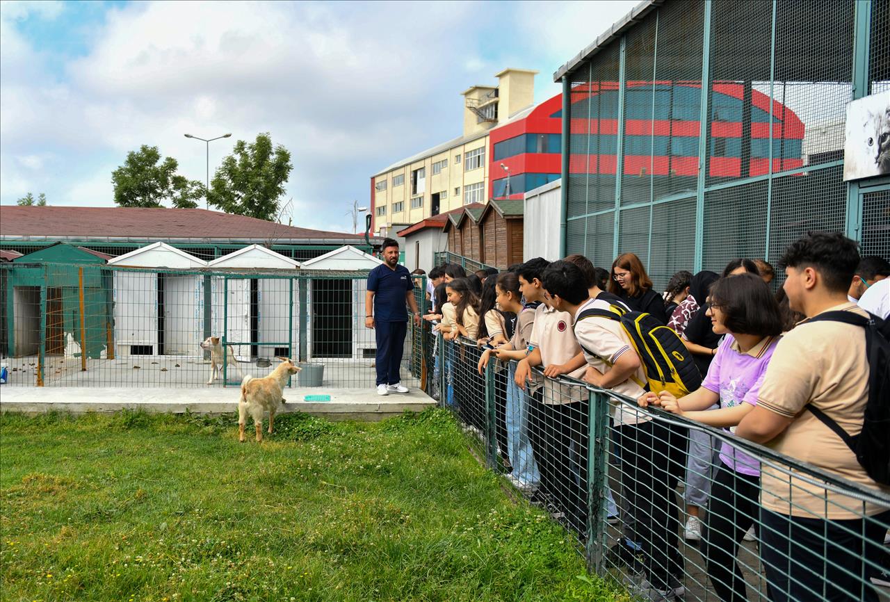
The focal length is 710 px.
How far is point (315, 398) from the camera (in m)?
8.938
